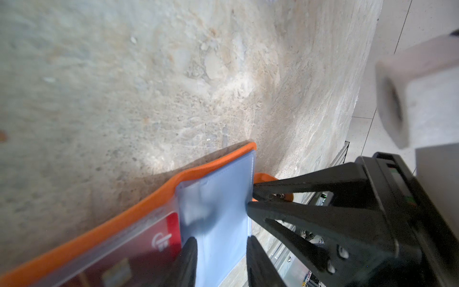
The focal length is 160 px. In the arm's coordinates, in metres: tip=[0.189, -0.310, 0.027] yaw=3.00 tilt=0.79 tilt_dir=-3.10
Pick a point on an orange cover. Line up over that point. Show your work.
Orange cover: pixel (61, 253)
Going straight down, the gripper lands at: (205, 233)
Gap right in the picture ≈ -0.059 m
Gap up in the picture ≈ 0.032 m (measured parallel to the ground, though from here the point appears below the landing spot)
Picture right, in the arm's axes = (cos(yaw), sin(yaw)) = (cos(3.00), sin(3.00)) = (-0.990, 0.141)
Picture up, in the arm's axes = (-sin(yaw), cos(yaw)) = (-0.141, -0.990)
Move = gap right * picture right + gap up * picture up = -0.059 * (-0.990, 0.141) + 0.032 * (-0.141, -0.990) = (0.054, -0.040) m
Goal = tip + move = (0.189, -0.310) + (0.054, -0.040) = (0.243, -0.350) m
Distance to move = sqrt(0.054^2 + (-0.040)^2) = 0.067 m
Lined up before the move (within 0.02 m)? 0.067 >= 0.02, so no
